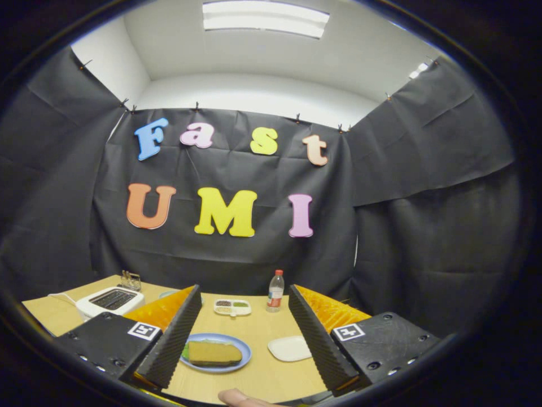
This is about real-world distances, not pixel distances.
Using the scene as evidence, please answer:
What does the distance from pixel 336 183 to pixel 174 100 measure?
1.594 meters

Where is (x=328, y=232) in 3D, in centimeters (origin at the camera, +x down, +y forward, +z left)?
(20.9, 113.2, -38.0)

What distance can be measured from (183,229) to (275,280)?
62.4 cm

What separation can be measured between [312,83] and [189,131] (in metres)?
1.562

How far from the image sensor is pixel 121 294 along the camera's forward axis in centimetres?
29.5

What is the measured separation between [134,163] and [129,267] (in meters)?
0.782

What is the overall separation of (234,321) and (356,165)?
1335 mm

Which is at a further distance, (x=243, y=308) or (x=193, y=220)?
(x=193, y=220)

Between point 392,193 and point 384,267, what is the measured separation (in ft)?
1.558

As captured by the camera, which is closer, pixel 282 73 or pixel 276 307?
pixel 276 307

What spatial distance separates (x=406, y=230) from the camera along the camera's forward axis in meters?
0.728

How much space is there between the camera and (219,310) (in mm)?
597

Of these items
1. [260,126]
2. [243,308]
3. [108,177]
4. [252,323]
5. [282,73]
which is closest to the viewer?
[252,323]

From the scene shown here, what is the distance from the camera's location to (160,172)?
0.983 metres

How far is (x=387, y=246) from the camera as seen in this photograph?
2.764ft

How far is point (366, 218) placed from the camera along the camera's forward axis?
1064mm

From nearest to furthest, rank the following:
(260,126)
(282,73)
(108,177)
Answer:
(108,177) < (260,126) < (282,73)

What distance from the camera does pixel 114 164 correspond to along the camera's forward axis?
2.872 feet

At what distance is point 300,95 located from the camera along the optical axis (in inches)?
59.00

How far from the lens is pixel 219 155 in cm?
111.2

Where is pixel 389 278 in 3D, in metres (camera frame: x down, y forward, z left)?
(0.451, 0.741, -0.659)

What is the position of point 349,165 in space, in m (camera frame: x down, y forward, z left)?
(-0.330, 1.261, -0.602)

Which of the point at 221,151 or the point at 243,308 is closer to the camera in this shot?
the point at 243,308
